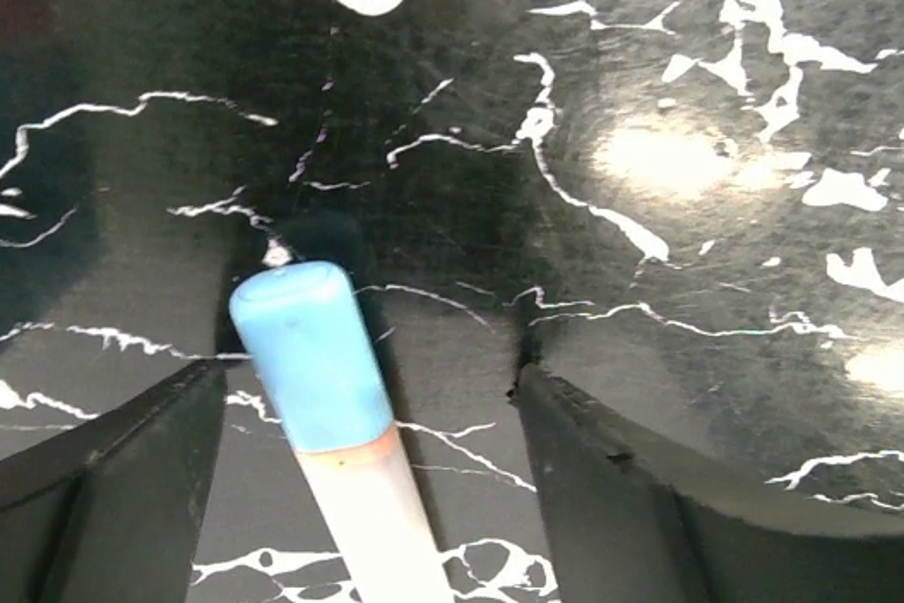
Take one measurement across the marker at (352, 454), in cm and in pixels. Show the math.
Physical size ≈ 2.3 cm
Endpoints: (303, 471), (400, 439)
Apparent size = √((400 − 303)² + (471 − 439)²) = 102 px
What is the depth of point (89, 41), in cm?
12.0
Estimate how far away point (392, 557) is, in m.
0.163
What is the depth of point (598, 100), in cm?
12.0
